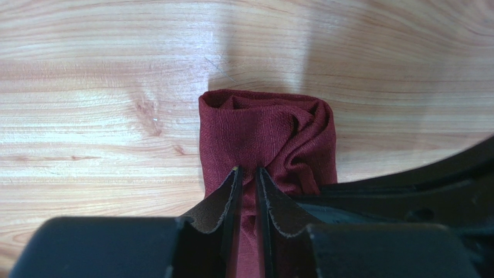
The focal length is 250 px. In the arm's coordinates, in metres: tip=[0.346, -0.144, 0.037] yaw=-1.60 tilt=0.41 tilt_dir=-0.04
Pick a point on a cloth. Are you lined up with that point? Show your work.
Cloth: pixel (268, 130)
Spot straight below the gripper: (249, 151)
Offset right in the image ≈ 0.010 m
Offset up in the image ≈ 0.028 m
Image right, in the arm's axes = (cos(yaw), sin(yaw)) = (cos(-1.60), sin(-1.60)) = (-0.029, -1.000)
Image up, in the arm's axes = (-sin(yaw), cos(yaw)) = (1.000, -0.029)
Move = offset right × image right + offset up × image up = 0.010 × (-0.029, -1.000) + 0.028 × (1.000, -0.029) = (0.028, -0.011) m
Goal = tip + move = (0.346, -0.144) + (0.028, -0.011) = (0.374, -0.155) m
Distance to move = √(0.028² + (-0.011)²) = 0.030 m
Lined up (within 0.02 m)? 0.030 ≥ 0.02, so no
